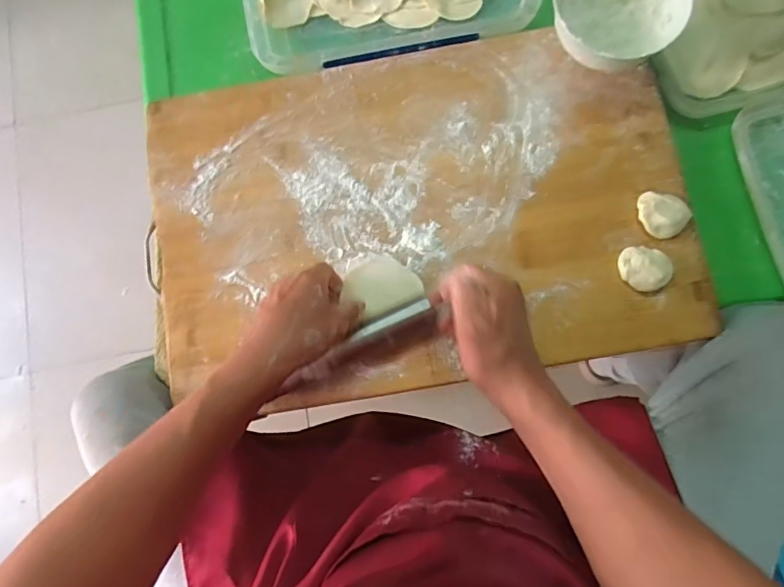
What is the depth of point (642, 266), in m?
0.507
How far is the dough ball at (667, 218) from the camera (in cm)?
52.7
